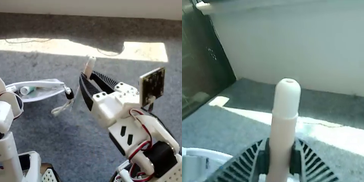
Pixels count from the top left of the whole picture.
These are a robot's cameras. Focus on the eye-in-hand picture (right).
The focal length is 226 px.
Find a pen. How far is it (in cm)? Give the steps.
Pixel: (283, 121)
Opposite edges: (270, 148), (290, 151)
Size in the image = √((290 − 270)² + (151 − 148)²) = 20 px
Actual size ≈ 1.1 cm
Depth = focal length × actual size / size in the image = 226 × 1.1 / 20 = 12.4 cm
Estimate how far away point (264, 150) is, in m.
0.12
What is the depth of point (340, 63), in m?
0.55
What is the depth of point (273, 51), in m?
0.66
